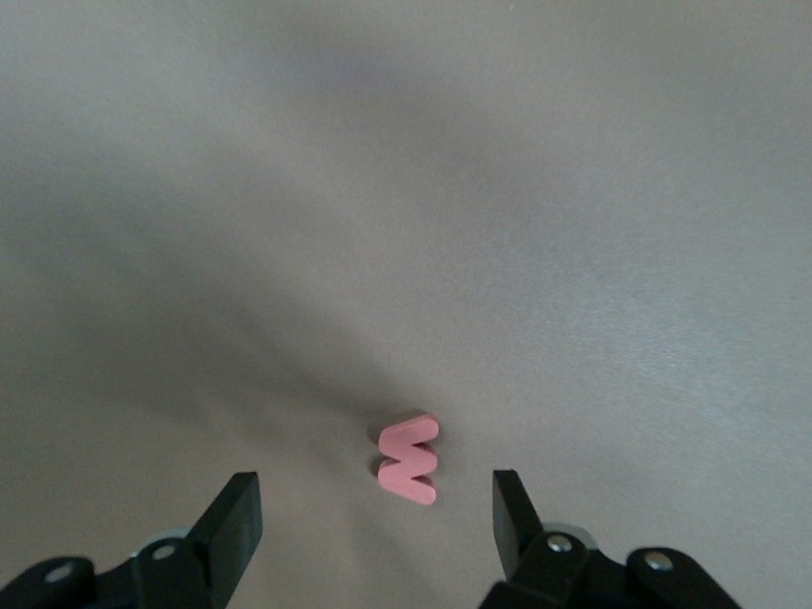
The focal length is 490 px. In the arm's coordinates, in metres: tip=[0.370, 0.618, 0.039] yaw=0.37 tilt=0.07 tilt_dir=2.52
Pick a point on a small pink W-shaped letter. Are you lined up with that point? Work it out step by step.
Small pink W-shaped letter: at (401, 475)
Spot straight below the gripper: (385, 446)
Error right in the picture ≈ 0.006 m
Error up in the picture ≈ -0.011 m
Picture right, in the arm's axes = (cos(yaw), sin(yaw)) = (cos(0.37), sin(0.37)) = (0.932, 0.362)
Picture up, in the arm's axes = (-sin(yaw), cos(yaw)) = (-0.362, 0.932)
Move = error right × picture right + error up × picture up = 0.006 × (0.932, 0.362) + (-0.011) × (-0.362, 0.932) = (0.010, -0.008) m
Goal = tip + move = (0.370, 0.618) + (0.010, -0.008) = (0.380, 0.610) m
Distance to move = √(0.010² + (-0.008)²) = 0.013 m
Lined up (within 0.02 m)? 0.013 < 0.02, so yes
